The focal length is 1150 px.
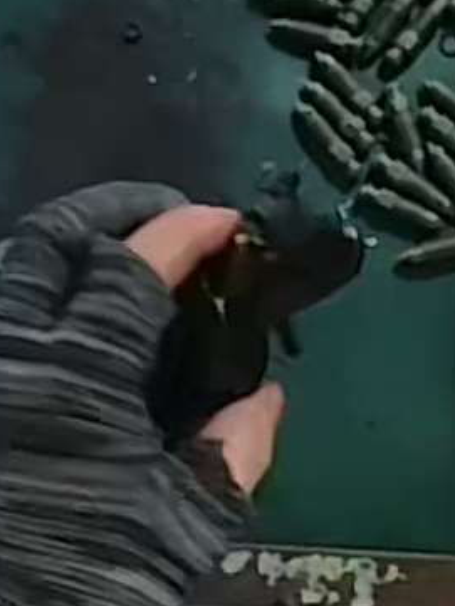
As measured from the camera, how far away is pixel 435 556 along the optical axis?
0.34m

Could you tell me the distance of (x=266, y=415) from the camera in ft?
0.95

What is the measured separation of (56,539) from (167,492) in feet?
0.09

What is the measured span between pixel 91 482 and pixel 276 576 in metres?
0.11

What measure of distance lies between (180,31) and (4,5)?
57 mm

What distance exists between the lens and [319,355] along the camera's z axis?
1.130ft

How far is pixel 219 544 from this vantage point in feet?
0.84

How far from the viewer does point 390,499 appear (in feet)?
1.12

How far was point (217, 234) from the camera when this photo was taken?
27.6 cm

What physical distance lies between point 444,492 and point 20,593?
5.76 inches

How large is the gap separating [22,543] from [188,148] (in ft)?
0.51

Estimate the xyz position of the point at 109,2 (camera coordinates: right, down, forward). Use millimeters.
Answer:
(-37, -95, 365)

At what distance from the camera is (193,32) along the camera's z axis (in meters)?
0.36

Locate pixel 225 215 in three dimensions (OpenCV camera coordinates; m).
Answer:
(-0.001, -0.021, 0.278)

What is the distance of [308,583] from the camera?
0.34m

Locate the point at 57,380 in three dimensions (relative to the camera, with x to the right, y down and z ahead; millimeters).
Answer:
(-36, 16, 243)

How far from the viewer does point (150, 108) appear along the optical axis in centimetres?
36.0

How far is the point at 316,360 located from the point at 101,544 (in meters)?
0.12
